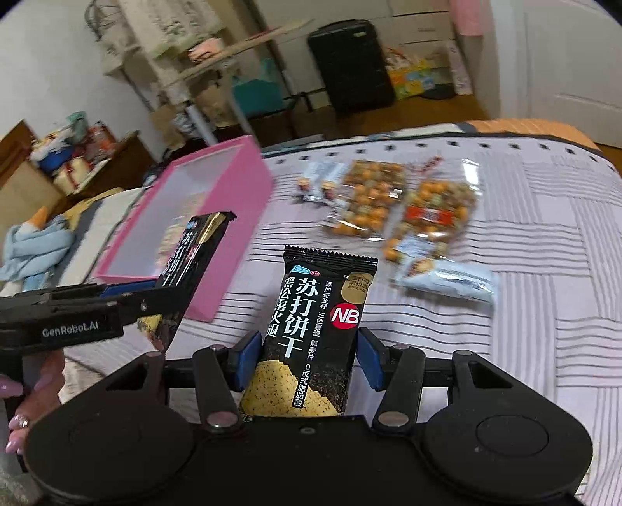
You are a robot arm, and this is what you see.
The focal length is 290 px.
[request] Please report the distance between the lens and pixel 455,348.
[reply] ~23.8 cm.
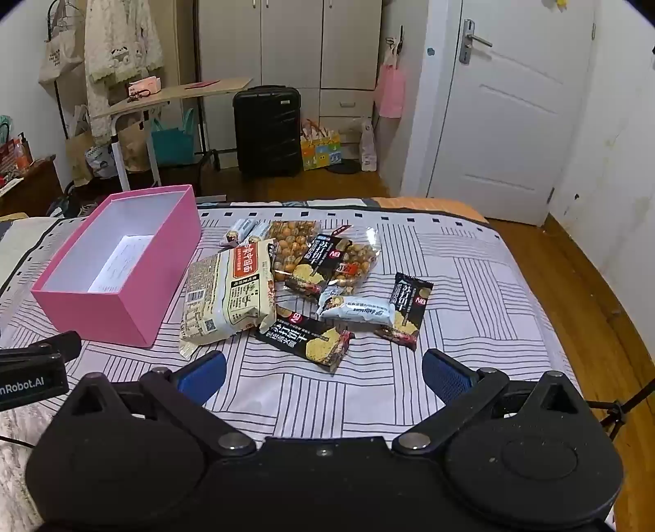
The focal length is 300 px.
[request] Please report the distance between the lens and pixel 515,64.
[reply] ~91.2 cm.
